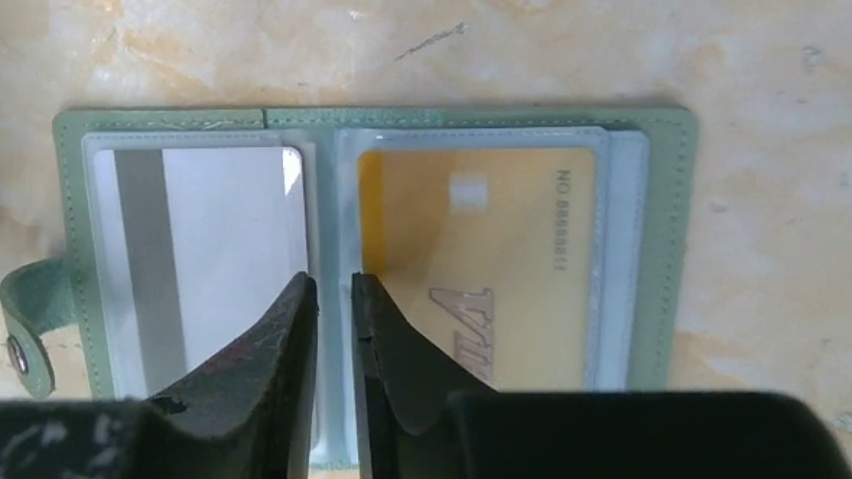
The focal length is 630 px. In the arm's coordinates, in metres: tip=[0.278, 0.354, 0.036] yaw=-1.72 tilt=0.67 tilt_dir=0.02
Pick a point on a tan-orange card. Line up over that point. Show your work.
Tan-orange card: at (477, 215)
Where the gripper would land: (344, 263)
Offset right in the image ~ 0.033 m
Offset up in the image ~ 0.015 m
Image right, in the arm's axes = (cos(yaw), sin(yaw)) = (cos(-1.72), sin(-1.72)) = (-0.149, -0.989)
Image up, in the arm's axes = (-sin(yaw), cos(yaw)) = (0.989, -0.149)
Move = offset right * image right + offset up * image up = 0.033 * (-0.149, -0.989) + 0.015 * (0.989, -0.149) = (0.010, -0.035) m
Target = tip + move = (0.278, 0.354) + (0.010, -0.035) = (0.288, 0.319) m
Distance to move = sqrt(0.010**2 + (-0.035)**2) = 0.036 m
Lined up already (within 0.02 m)? 0.036 >= 0.02, so no
